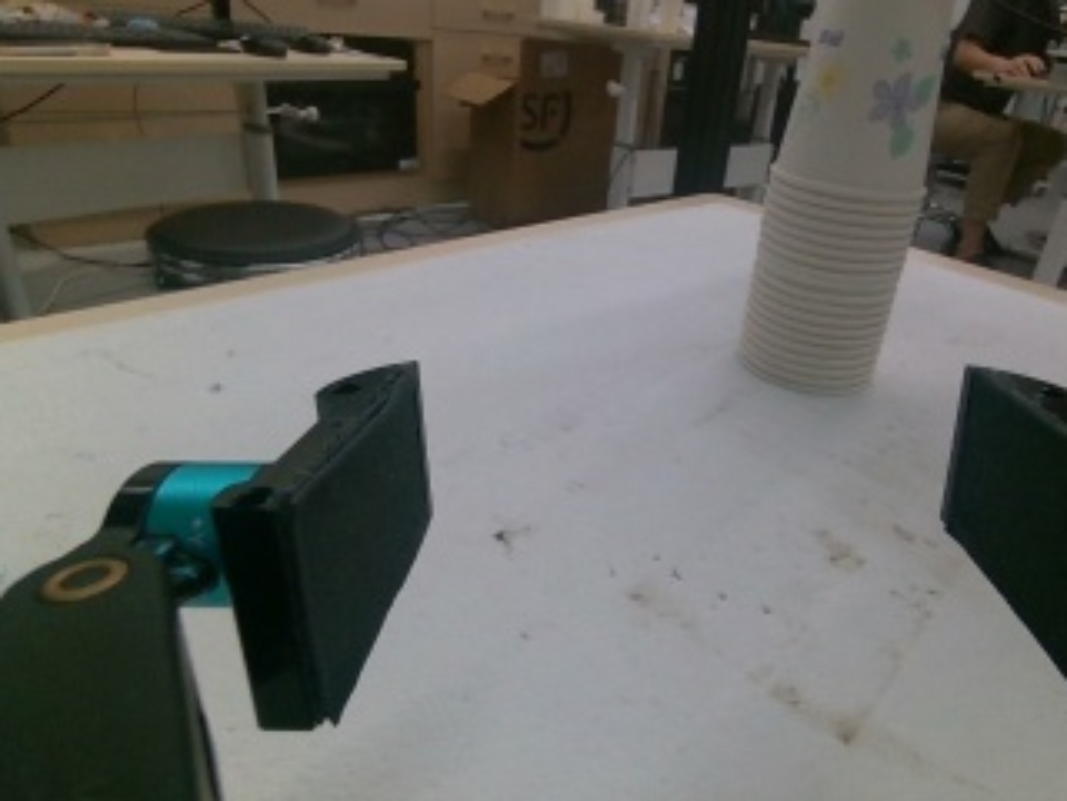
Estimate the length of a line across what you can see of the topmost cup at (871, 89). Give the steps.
Physical size ≈ 5.8 cm
Edge pixels: (801, 77), (936, 100)
Apparent size = √((936 - 801)² + (100 - 77)²) = 137 px
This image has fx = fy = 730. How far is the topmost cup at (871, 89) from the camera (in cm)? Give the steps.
Depth = focal length × physical size / apparent size = 730 × 5.8 / 137 = 30.9 cm
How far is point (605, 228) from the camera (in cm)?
59.4
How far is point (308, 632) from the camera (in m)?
0.063
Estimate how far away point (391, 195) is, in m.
2.854
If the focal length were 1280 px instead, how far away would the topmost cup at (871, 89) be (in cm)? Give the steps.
Depth = focal length × physical size / apparent size = 1280 × 5.8 / 137 = 54.2 cm
